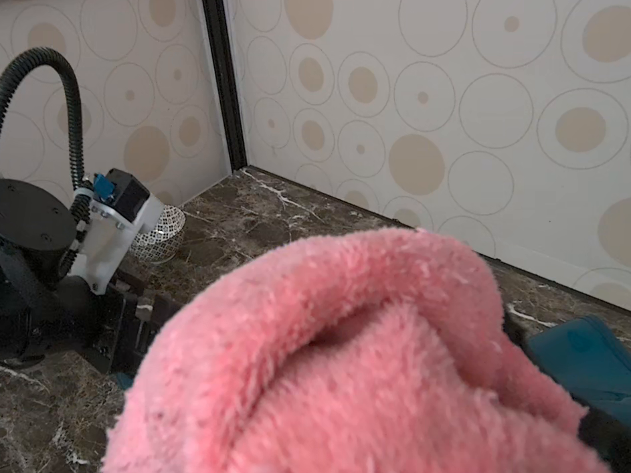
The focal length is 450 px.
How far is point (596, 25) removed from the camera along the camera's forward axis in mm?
559

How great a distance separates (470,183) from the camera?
755mm

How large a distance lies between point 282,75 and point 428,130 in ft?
1.025

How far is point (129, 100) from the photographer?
32.13 inches

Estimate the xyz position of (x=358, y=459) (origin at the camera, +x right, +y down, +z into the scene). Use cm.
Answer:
(0.6, 2.9, 6.1)

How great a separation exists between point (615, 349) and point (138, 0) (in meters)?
0.872

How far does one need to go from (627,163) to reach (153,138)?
780 millimetres

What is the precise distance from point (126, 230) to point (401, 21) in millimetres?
530

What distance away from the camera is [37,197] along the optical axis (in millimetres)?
275

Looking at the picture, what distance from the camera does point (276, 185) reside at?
0.955 meters

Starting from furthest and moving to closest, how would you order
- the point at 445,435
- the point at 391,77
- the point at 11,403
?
the point at 391,77 > the point at 11,403 > the point at 445,435

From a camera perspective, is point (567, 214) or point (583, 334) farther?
point (567, 214)

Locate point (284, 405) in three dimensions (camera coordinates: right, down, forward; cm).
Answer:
(-0.5, 2.3, 6.5)

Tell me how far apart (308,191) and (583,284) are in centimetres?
50.0

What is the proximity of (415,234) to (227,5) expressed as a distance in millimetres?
925

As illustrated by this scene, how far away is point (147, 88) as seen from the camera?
0.841 m

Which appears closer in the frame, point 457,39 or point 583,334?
point 583,334

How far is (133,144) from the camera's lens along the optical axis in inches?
33.47

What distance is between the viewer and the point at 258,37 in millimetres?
877

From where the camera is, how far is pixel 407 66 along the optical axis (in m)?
0.727

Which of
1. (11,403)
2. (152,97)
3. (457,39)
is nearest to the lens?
(11,403)

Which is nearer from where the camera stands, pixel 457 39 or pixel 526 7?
pixel 526 7

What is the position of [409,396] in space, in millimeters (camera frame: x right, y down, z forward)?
(13, 22, 65)
